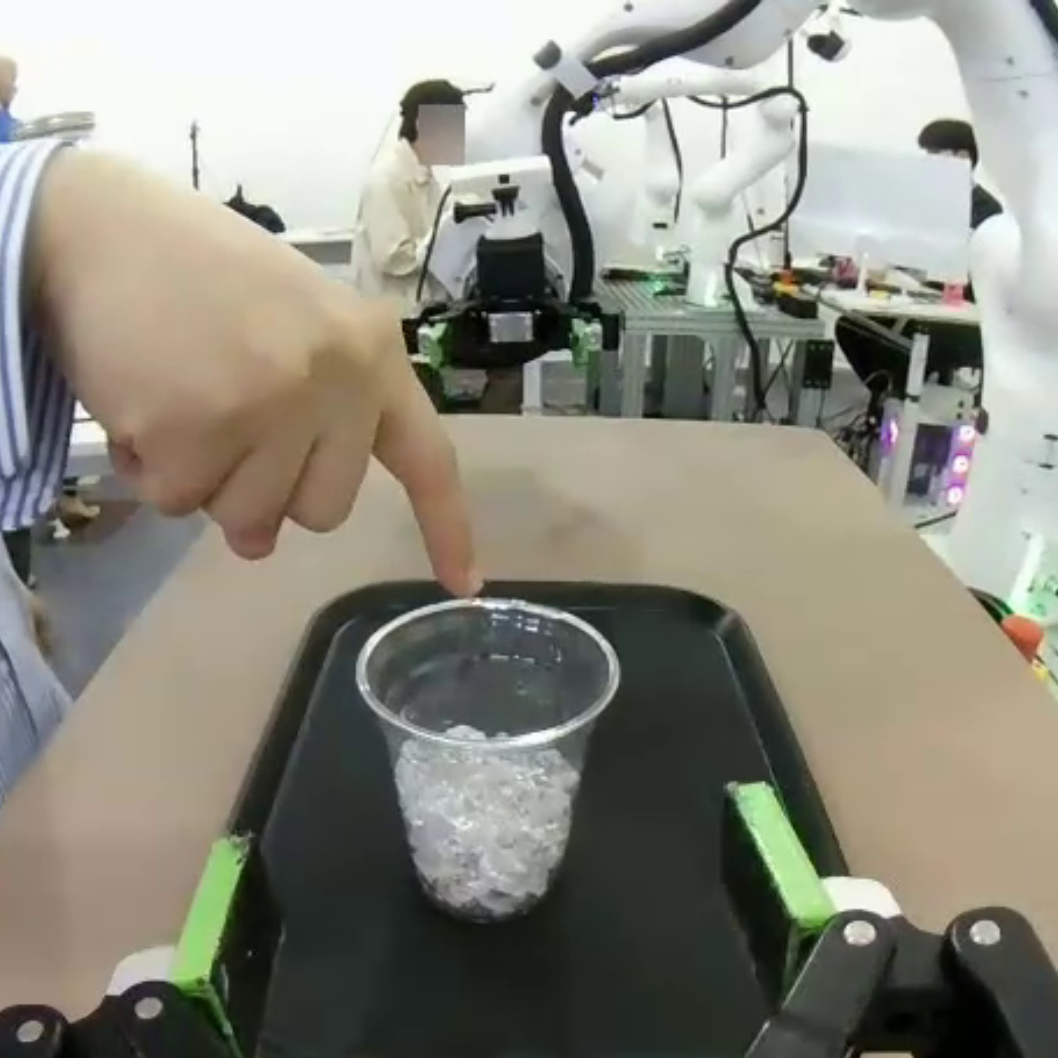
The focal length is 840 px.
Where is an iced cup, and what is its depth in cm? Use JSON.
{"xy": [487, 747], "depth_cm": 26.5}
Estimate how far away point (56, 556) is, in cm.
263.4
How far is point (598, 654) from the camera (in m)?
0.31
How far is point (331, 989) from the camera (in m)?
0.29
